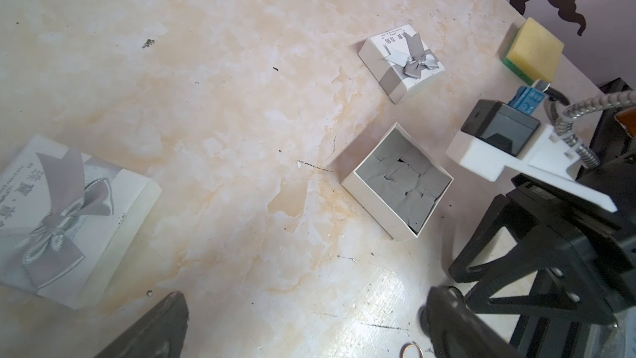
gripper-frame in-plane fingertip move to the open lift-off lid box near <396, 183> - 8.2 centimeters to the right and 2.8 centimeters down
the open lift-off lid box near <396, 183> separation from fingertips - 15.7 centimeters
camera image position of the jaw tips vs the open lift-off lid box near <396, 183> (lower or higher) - lower
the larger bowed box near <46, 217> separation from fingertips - 15.1 centimeters
